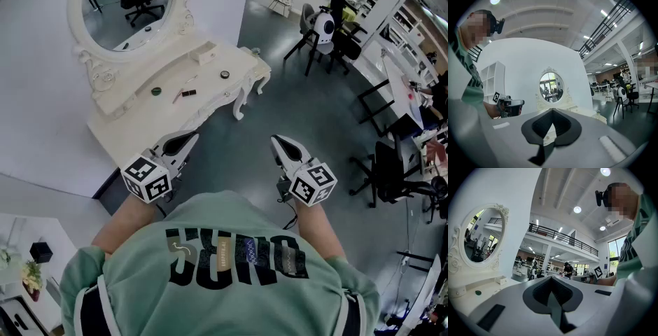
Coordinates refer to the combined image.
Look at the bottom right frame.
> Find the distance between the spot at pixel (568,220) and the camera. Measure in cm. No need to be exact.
I'd say 391 cm.
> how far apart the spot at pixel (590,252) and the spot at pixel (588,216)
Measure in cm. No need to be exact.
Best guess: 321 cm.
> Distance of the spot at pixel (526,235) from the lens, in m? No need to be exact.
2.81 m or so.
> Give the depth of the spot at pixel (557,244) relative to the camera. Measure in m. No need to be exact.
The camera is 3.19 m from the spot at pixel (557,244).
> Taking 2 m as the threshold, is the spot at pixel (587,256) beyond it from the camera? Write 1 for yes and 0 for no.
1
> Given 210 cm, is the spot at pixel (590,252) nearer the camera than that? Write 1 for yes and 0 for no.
0
